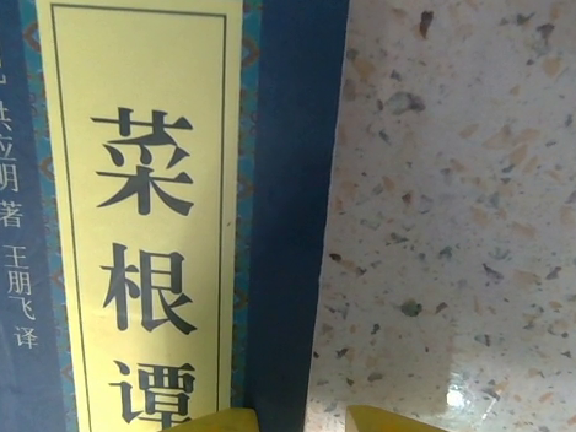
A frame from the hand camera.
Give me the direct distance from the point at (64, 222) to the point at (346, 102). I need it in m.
approx 0.051 m
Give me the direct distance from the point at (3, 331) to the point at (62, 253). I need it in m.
approx 0.021 m
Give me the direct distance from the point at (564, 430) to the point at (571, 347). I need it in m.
approx 0.019 m
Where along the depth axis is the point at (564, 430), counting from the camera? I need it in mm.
91 mm.
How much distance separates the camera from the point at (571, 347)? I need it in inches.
I'd say 3.4 in.
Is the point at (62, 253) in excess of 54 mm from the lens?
yep
